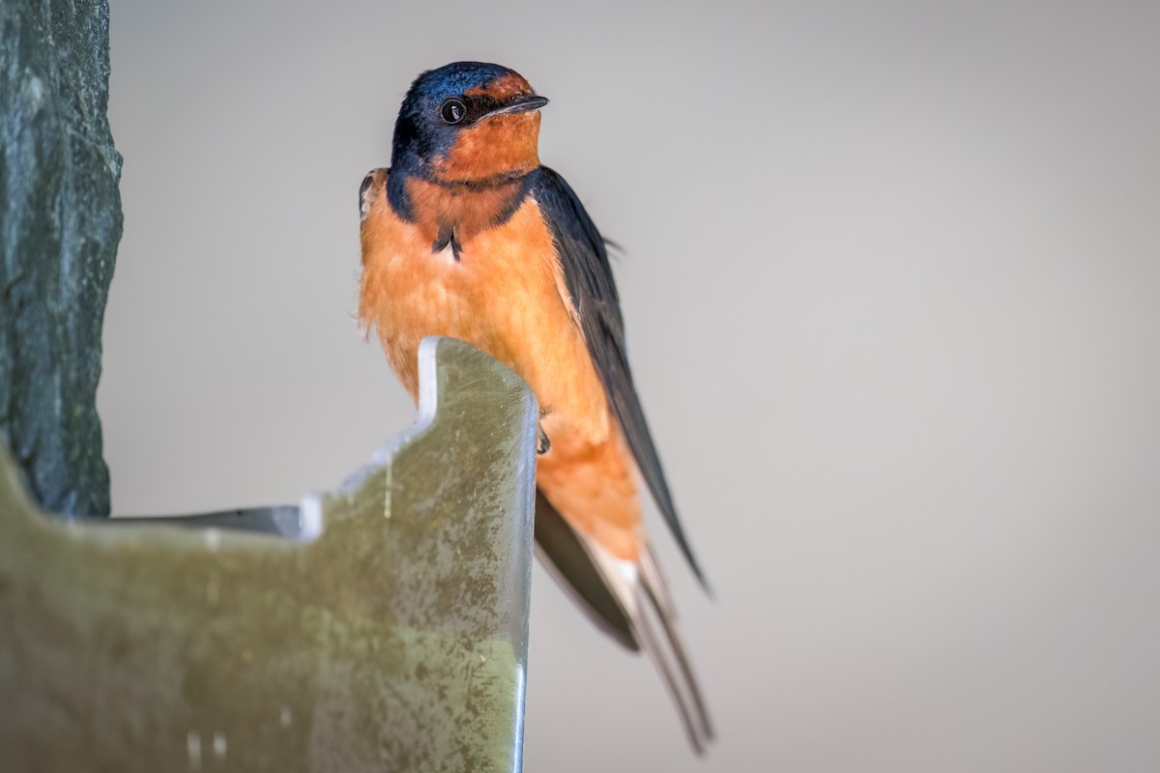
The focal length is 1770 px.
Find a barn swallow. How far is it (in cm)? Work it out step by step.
Pixel: (530, 321)
Edges: (419, 80), (702, 748)
Size in pixels = sqrt((702 - 419)^2 + (748 - 80)^2) = 725 px
Real size: about 15.5 cm
Distance = focal length * real size / size in pixels = 1770 * 15.5 / 725 = 37.8 cm
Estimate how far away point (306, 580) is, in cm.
26.6
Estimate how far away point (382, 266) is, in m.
0.38
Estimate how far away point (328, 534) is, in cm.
27.0
